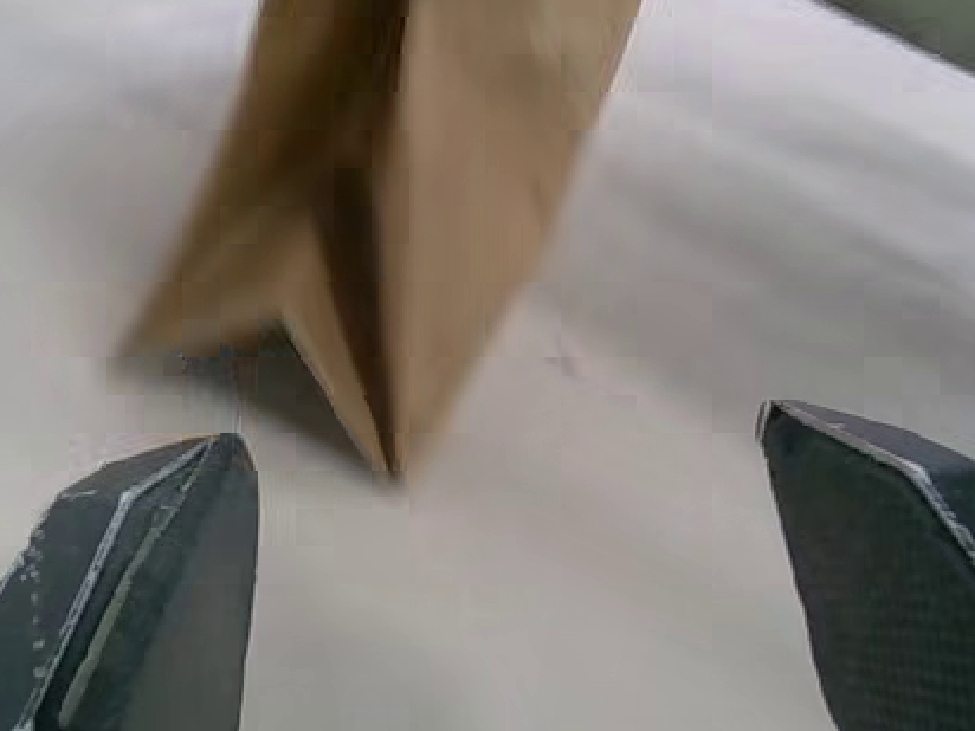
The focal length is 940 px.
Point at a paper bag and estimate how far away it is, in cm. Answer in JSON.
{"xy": [434, 112], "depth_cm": 17.3}
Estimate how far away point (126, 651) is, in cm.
6.2
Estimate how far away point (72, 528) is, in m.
0.071
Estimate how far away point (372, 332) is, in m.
0.191
